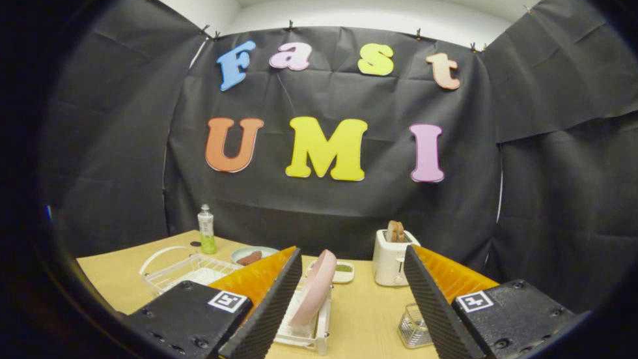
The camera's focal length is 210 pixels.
Is the white boxy toaster at 392,257 out past 300 mm from the camera? Return a boolean.

True

Say how far the spot at pixel 300,85 is from the shallow bowl at 253,254. Measure in millimeters.

872 mm

Compute the depth of the shallow bowl at 253,254 in camera coordinates. Measure in millimeters.

728 mm

How much greater is the camera distance to the spot at pixel 260,58 than to the spot at pixel 512,180? Measure in millimeters.

253 mm

Is the spot at pixel 392,256 set back farther from the camera than the spot at pixel 451,92? Return a boolean.

False

Check whether the distance from the camera to the spot at pixel 226,109 is below 2000 mm. Return a boolean.

True

Estimate the distance between the camera and the spot at pixel 311,132. Measure in millimeters.

917 mm

From where this photo was taken, how far away is the spot at pixel 300,85? Measure in millimeters.

912 mm

